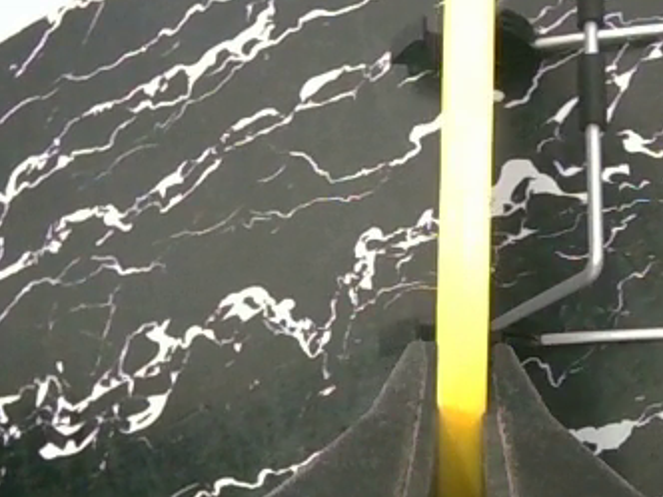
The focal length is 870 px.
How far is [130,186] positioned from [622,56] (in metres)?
0.281

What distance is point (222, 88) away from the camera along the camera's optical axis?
1.667ft

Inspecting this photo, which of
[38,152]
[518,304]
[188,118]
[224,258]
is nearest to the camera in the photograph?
[518,304]

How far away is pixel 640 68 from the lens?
403 mm

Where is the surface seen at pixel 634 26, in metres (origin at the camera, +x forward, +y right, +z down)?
(0.406, 0.148, -0.109)

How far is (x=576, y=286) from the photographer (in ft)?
1.252

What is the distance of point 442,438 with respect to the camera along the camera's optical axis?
110 mm

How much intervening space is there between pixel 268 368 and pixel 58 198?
18.0cm

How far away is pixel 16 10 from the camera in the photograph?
0.599 m

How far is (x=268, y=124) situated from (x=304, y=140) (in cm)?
2.6

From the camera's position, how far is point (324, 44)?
0.487 metres

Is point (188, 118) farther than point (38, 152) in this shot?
No

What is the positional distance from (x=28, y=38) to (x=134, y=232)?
0.174 m

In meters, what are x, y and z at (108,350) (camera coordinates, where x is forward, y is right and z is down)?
(0.487, -0.116, 0.054)

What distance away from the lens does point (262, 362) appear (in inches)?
17.49

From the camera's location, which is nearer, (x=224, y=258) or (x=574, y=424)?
(x=574, y=424)

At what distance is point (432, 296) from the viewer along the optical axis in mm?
426

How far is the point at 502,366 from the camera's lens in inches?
4.96

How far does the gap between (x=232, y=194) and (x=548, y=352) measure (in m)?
0.195

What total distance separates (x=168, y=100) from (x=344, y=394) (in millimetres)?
211

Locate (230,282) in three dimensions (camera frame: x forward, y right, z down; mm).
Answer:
(467, -50, 18)

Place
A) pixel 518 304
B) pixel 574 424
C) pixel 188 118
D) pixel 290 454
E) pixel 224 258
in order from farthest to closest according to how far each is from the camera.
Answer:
pixel 188 118
pixel 224 258
pixel 290 454
pixel 518 304
pixel 574 424
